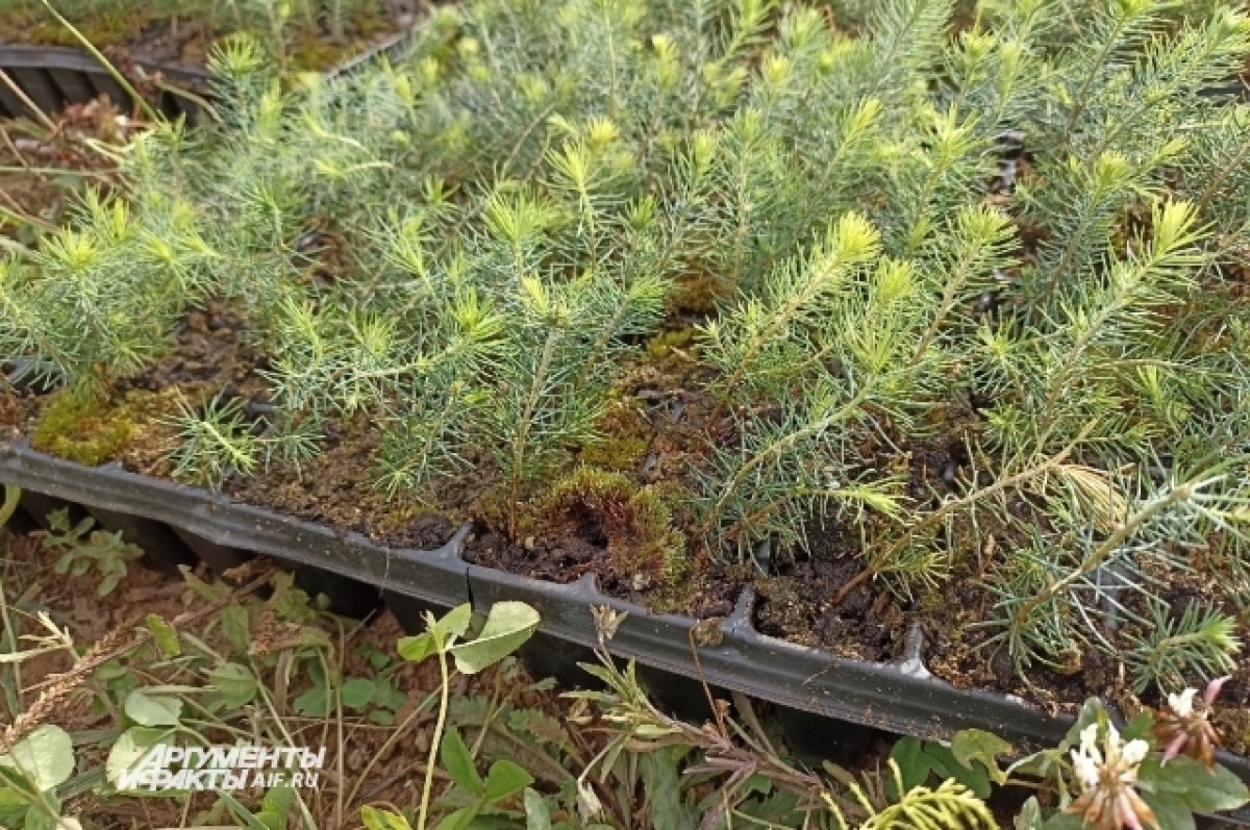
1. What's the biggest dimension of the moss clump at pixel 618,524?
It's about 4.5 centimetres long.
